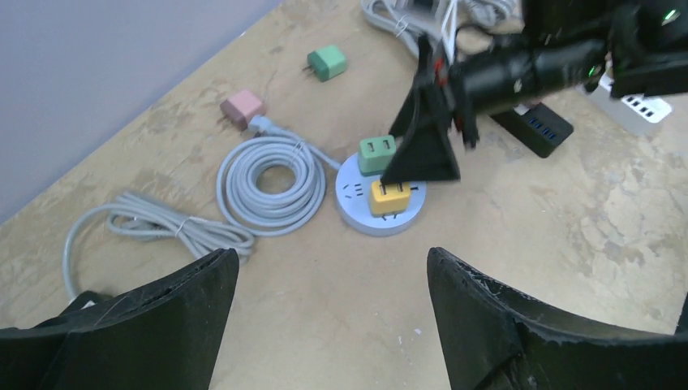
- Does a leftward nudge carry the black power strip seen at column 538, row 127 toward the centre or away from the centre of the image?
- toward the centre
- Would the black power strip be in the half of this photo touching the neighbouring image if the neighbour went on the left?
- no
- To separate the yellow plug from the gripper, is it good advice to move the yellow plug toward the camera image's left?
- no
